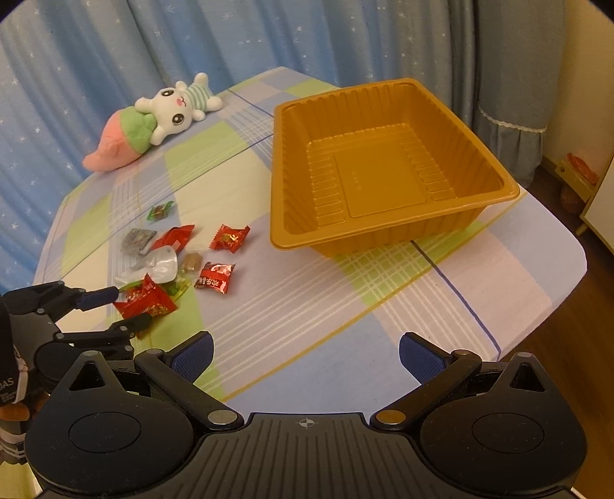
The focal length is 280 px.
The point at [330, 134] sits 396 millimeters from the camera.
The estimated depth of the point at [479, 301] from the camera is 217 millimeters.
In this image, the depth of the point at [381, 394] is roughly 201 millimeters.
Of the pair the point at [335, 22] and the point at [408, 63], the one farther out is the point at [408, 63].
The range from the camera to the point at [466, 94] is 998 millimeters.
